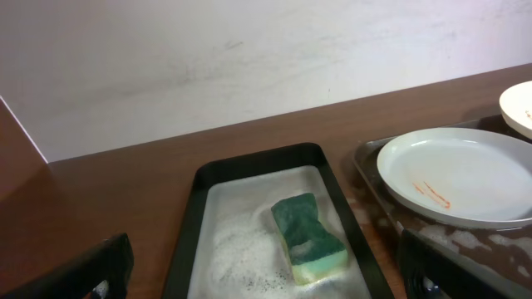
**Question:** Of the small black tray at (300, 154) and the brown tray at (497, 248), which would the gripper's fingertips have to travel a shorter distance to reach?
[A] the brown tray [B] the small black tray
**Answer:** [A] the brown tray

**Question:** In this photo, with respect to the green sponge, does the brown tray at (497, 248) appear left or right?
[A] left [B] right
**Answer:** [B] right

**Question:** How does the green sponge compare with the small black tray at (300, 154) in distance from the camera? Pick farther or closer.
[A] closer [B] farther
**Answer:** [A] closer

